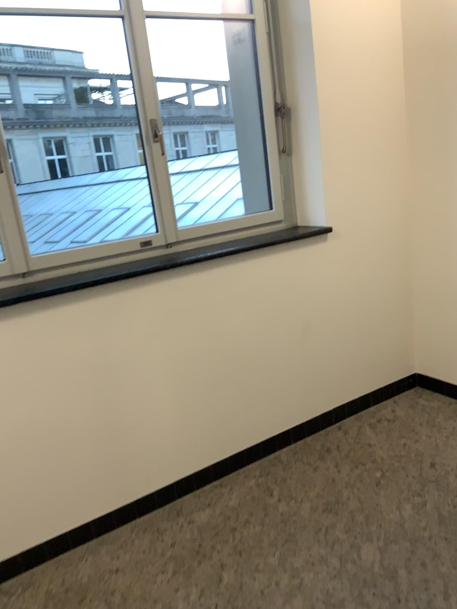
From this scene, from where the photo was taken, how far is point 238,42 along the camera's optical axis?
2.69 metres

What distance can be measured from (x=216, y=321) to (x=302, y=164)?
930 mm

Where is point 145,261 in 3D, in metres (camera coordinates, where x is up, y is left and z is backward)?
(0.16, 0.36, -2.20)

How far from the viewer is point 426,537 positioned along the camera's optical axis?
193cm

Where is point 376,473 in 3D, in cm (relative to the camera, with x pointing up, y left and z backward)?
(-81, -69, -235)

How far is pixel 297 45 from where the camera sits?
242cm

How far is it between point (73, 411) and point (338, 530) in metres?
1.16

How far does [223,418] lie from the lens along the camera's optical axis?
2.45 meters

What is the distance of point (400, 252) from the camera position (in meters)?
2.94

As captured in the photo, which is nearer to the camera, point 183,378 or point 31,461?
point 31,461

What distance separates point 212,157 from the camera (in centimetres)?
463

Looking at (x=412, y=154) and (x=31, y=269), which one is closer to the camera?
(x=31, y=269)

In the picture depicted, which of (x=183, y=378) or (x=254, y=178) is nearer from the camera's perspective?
(x=183, y=378)

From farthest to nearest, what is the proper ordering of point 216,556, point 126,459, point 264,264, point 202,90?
point 202,90 → point 264,264 → point 126,459 → point 216,556

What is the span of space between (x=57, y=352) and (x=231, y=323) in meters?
0.80

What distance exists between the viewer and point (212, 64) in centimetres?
437

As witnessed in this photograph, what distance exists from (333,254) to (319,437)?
3.20 ft

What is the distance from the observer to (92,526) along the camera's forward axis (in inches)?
84.7

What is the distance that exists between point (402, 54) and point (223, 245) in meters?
1.43

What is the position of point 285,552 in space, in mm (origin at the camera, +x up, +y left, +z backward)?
(-976, -223, -1945)

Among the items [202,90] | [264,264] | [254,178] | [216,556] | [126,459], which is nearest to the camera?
[216,556]

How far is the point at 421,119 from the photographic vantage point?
268cm

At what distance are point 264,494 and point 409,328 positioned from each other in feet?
4.67
